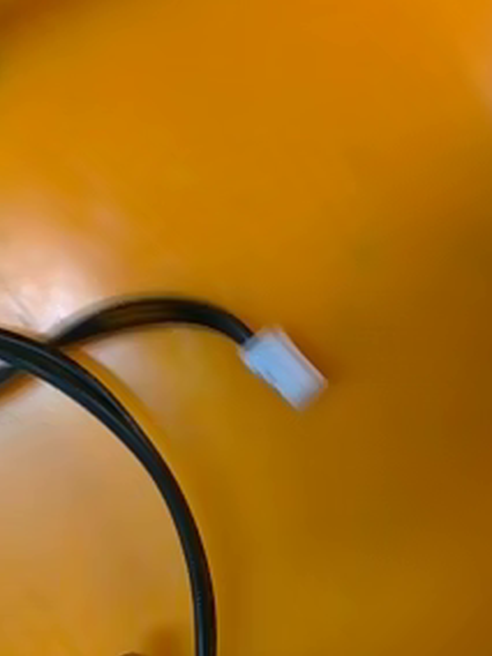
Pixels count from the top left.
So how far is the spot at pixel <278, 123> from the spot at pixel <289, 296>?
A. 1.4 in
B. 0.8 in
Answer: B. 0.8 in
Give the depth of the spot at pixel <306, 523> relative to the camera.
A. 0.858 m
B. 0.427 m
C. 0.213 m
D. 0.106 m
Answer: D. 0.106 m
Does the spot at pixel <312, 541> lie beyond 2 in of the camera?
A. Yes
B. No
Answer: A. Yes
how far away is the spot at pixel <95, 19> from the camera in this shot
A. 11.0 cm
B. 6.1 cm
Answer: A. 11.0 cm
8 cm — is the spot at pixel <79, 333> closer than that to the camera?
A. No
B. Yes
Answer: A. No
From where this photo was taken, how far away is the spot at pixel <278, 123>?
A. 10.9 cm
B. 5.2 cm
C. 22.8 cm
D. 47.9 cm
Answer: A. 10.9 cm
